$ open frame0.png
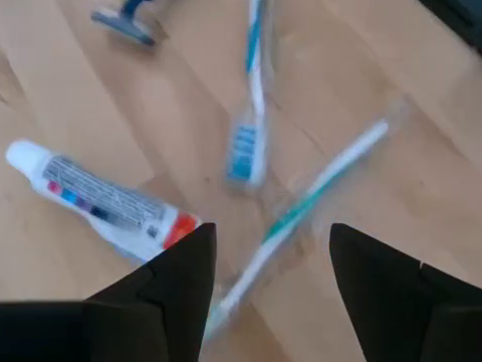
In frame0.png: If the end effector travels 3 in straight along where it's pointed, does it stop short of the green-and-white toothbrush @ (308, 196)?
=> No.
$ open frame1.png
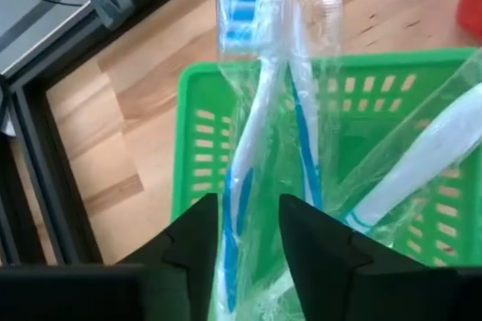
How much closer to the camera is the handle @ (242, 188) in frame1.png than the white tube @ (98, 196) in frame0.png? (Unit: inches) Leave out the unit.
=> 1.7
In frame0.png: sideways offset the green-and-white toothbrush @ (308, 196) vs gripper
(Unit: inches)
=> right by 0.9
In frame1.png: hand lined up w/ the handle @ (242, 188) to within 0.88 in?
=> Yes.
